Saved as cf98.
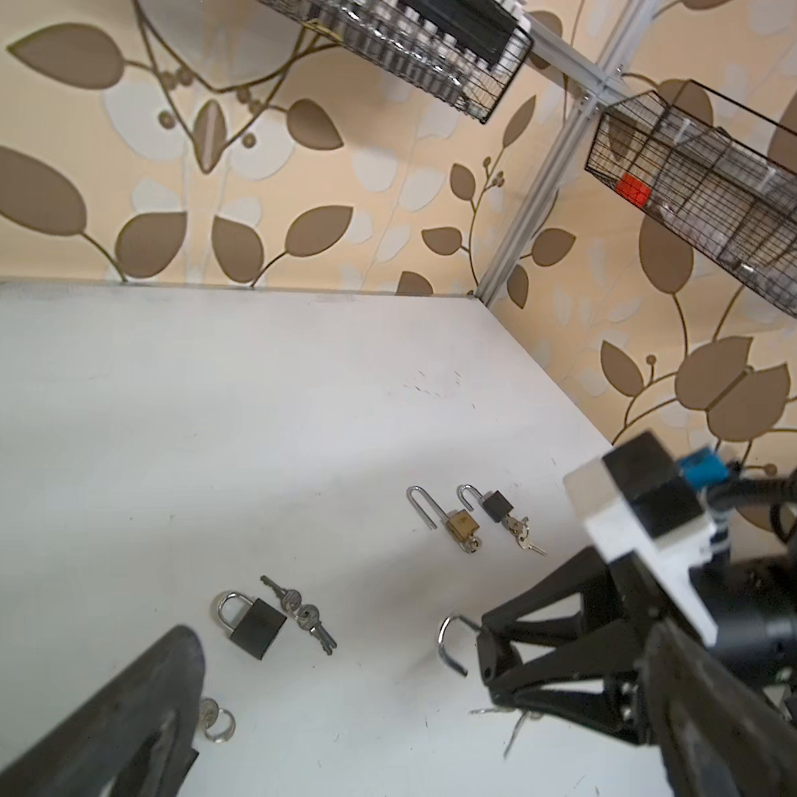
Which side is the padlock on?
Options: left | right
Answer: left
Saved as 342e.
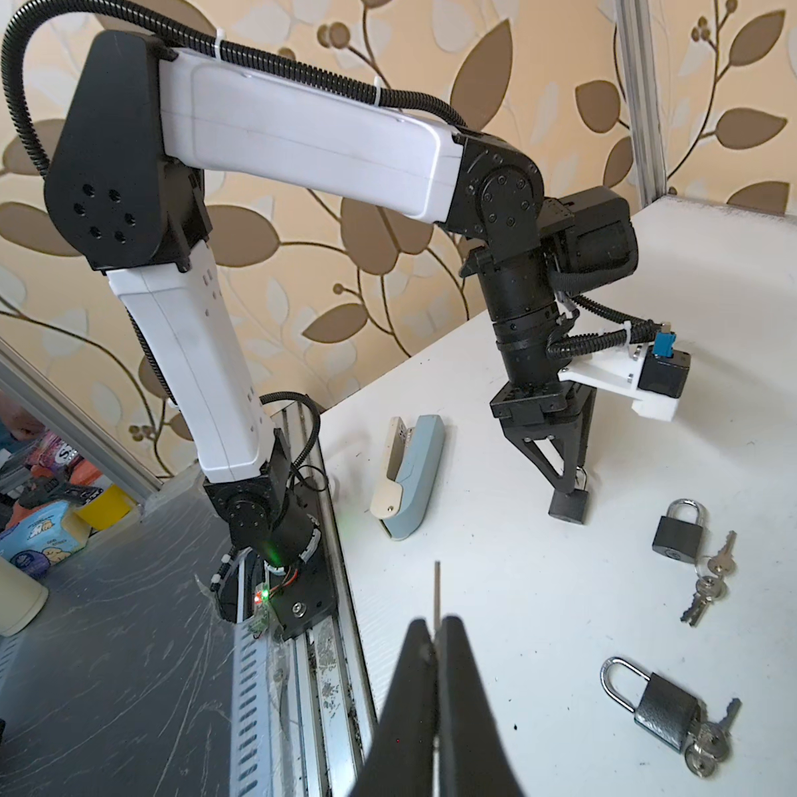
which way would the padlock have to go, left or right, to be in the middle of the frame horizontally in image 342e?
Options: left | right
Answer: left
